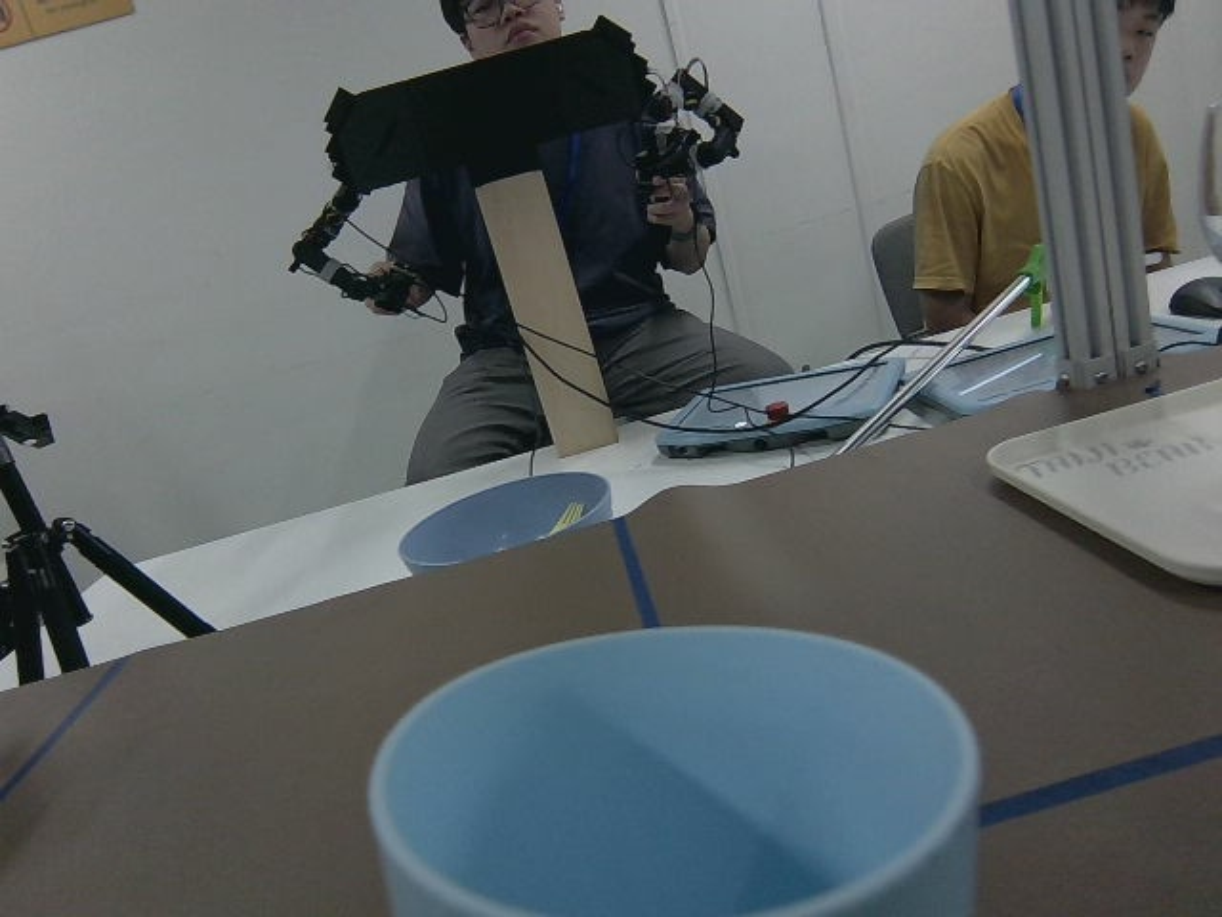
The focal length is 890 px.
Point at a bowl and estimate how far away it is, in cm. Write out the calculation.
Pixel: (503, 516)
Edge pixels: (399, 547), (608, 486)
Size in pixels = √((608 - 399)² + (547 - 486)²) = 218 px
Actual size ≈ 19.5 cm
Distance from the camera = focal length × actual size / size in pixels = 890 × 19.5 / 218 = 79.6 cm
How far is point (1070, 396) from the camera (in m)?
0.668
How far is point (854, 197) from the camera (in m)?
2.545
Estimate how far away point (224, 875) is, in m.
0.395
